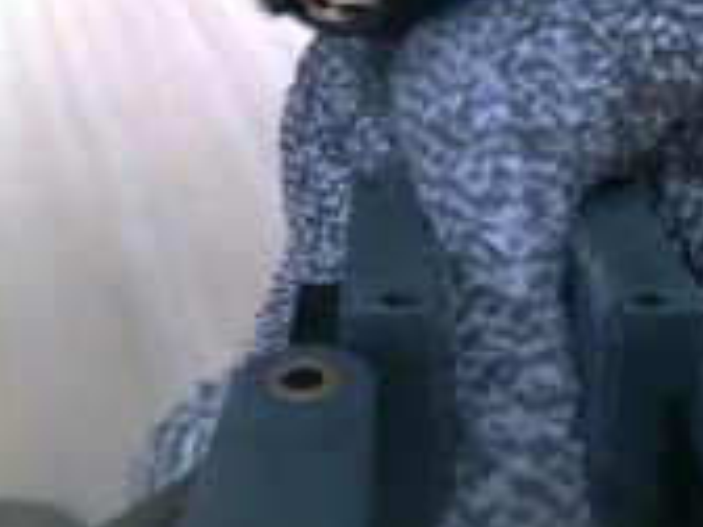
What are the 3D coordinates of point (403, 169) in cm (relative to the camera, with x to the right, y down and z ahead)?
(0.6, -1.1, 10.1)

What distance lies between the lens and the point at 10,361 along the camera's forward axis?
23.7 centimetres

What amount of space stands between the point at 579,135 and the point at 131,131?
215 millimetres

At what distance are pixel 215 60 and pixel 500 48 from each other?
21.4cm

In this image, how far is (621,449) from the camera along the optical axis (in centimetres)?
7.7

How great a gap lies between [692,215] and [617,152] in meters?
0.01

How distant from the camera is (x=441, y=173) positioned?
0.292 ft

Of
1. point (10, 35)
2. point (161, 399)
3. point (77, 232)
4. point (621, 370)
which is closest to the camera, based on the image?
point (621, 370)

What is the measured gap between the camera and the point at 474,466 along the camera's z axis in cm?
8.4

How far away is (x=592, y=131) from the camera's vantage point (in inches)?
3.28

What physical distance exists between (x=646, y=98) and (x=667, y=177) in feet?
0.04

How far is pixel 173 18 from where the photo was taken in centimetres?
30.7

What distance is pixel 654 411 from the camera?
0.248 feet

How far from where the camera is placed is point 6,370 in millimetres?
235

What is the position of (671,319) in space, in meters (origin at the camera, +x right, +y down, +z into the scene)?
(0.026, 0.004, 0.072)

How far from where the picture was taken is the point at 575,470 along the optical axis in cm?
8.4

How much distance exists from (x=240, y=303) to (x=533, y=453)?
14.9 centimetres

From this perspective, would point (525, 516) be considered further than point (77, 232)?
No

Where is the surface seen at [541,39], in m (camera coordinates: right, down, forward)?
(0.018, -0.021, 0.082)

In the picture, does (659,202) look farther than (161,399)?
No

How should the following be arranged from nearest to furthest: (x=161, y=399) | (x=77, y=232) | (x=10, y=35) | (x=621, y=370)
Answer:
(x=621, y=370) < (x=161, y=399) < (x=77, y=232) < (x=10, y=35)

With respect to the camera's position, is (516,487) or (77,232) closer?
(516,487)

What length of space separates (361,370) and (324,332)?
0.02m
